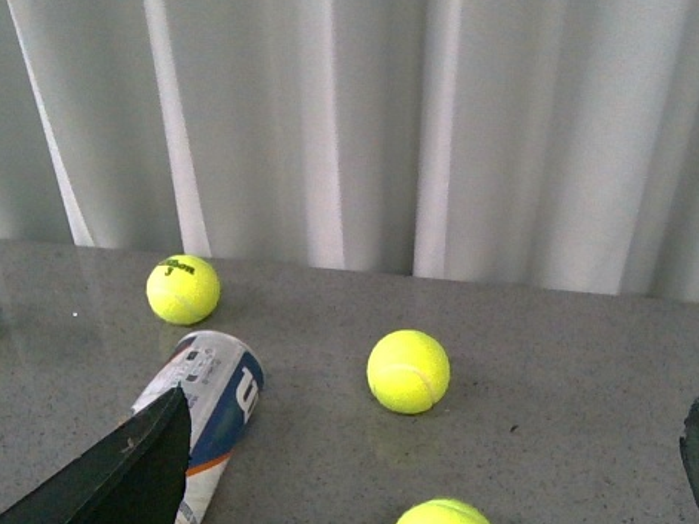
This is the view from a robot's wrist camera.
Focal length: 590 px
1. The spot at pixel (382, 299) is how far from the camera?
63.5 cm
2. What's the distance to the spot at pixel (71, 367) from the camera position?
54.2 cm
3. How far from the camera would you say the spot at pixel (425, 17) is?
55.2 cm
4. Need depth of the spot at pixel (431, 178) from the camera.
61.8 cm
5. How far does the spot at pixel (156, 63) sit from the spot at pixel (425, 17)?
26.8 cm
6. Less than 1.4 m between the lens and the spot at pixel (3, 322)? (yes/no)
yes
